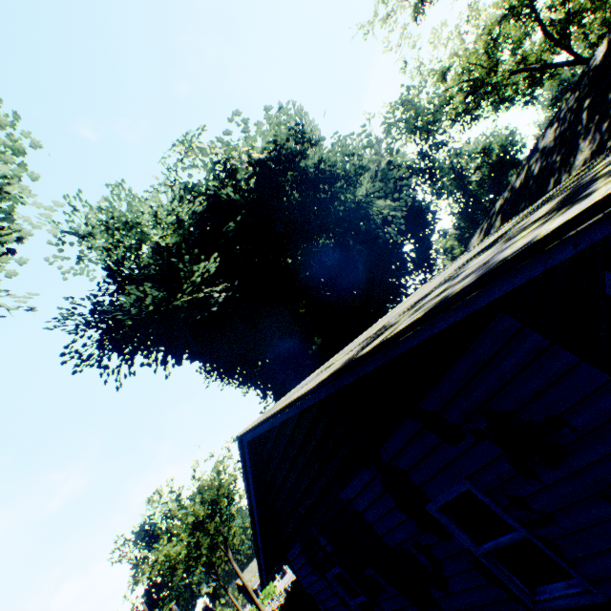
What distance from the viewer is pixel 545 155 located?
39.2ft

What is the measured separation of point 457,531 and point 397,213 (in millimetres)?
15591

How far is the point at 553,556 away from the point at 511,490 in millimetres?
810

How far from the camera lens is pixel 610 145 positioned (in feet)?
27.3

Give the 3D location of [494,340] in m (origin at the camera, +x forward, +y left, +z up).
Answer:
(2.98, -1.84, -0.34)

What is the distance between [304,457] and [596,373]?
16.6ft

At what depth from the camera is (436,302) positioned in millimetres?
2834

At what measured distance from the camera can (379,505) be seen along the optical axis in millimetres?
5125

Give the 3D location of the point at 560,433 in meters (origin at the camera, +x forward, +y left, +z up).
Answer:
(2.89, -2.42, -1.22)

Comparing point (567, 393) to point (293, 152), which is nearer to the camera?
point (567, 393)

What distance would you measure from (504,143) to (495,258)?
327 ft

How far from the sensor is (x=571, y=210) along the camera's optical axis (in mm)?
2113

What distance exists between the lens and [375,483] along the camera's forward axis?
16.3 feet

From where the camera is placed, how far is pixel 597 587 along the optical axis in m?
3.19

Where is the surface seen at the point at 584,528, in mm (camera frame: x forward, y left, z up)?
(3061, -2798, -2233)

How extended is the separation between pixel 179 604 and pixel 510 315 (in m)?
106

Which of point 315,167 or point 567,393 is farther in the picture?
point 315,167

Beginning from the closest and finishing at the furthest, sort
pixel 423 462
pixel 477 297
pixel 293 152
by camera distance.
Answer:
pixel 477 297 < pixel 423 462 < pixel 293 152

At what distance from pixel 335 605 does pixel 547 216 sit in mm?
9980

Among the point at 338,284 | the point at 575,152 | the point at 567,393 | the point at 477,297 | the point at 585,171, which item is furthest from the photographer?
the point at 338,284

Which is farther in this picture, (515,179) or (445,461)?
(515,179)

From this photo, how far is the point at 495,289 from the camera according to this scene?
2.34 meters

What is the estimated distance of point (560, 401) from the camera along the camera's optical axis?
2795mm
